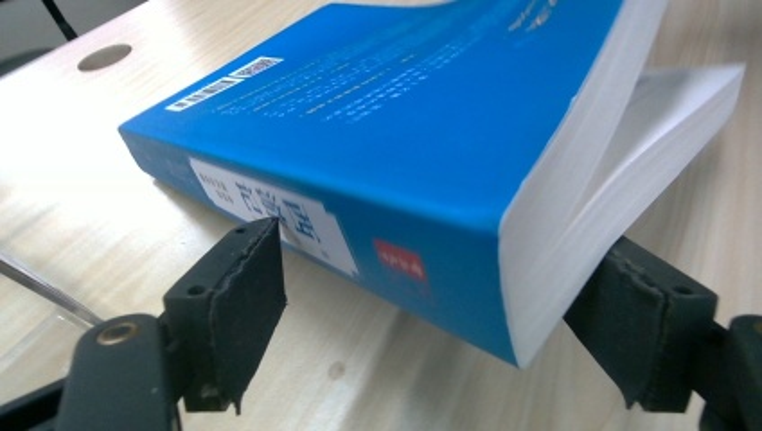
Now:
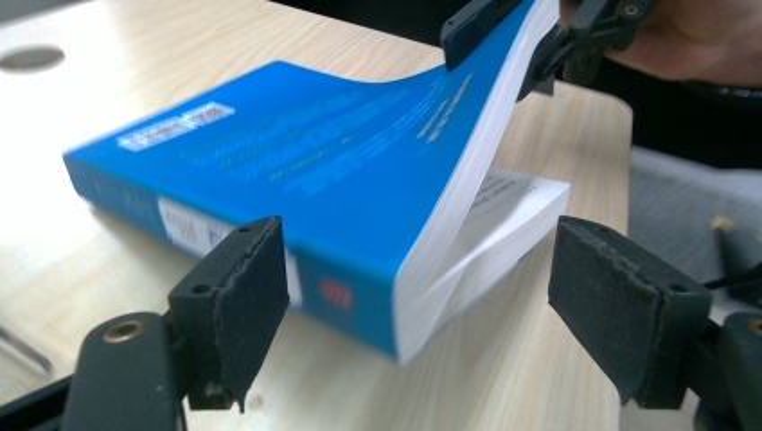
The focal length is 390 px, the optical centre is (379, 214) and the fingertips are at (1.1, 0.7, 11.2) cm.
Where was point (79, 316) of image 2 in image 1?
[149, 285]
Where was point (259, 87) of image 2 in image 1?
[310, 31]
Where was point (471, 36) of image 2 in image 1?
out of view
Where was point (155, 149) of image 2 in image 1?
[199, 107]
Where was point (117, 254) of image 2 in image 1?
[181, 221]
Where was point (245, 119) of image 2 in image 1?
[293, 63]
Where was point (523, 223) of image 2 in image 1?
[687, 117]
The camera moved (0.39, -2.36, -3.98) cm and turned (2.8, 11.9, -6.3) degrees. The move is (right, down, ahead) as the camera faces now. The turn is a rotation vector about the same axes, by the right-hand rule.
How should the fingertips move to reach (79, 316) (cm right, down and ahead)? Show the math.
Same point in image 1: (149, 285)
Lens distortion: small
Without the rotation = (149, 285) rotated by (-2.8, -11.9, 6.3) degrees = (10, 283)
Shift in x = 10 − 79 = -69 px
Pixels from centre = 10 − 379 = -369 px
Depth = (focal length × move right − pixels from centre × move ahead) / shift = (390 × 0.39 − (-369) × (-3.98)) / (-69) = (152.1 − 1468.62) / (-69) = -1316.52 / (-69) = 19.1 cm
Right of the camera ≈ -14.8 cm
Down from the camera ≈ 5.1 cm
Offset = (right, down, depth) − fingertips = (-14.8, 5.1, 19.1) − (1.1, 0.7, 11.2) = (-15.9, 4.4, 7.9) cm
Is that point where the fingertips would close? no
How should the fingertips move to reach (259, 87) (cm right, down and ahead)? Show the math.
Same point in image 1: (310, 31)
Lens distortion: small
Without the rotation = (310, 31) rotated by (-2.8, -11.9, 6.3) degrees = (246, 33)
Shift in y = 33 − 87 = -54 px
Pixels from centre = 33 − 214 = -181 px
Depth = (focal length × move down − pixels from centre × move ahead) / shift = (390 × (-2.36) − (-181) × (-3.98)) / (-54) = (-920.4 − 720.38) / (-54) = -1640.78 / (-54) = 30.4 cm
Right of the camera = (x − centre x) × depth / focal length = (259 − 379) × 30.4 / 390 = -9.4 cm
Down from the camera = (y − centre y) × depth / focal length = (87 − 214) × 30.4 / 390 = -9.9 cm
Offset = (right, down, depth) − fingertips = (-9.4, -9.9, 30.4) − (1.1, 0.7, 11.2) = (-10.5, -10.6, 19.2) cm
Is that point where the fingertips would close? no
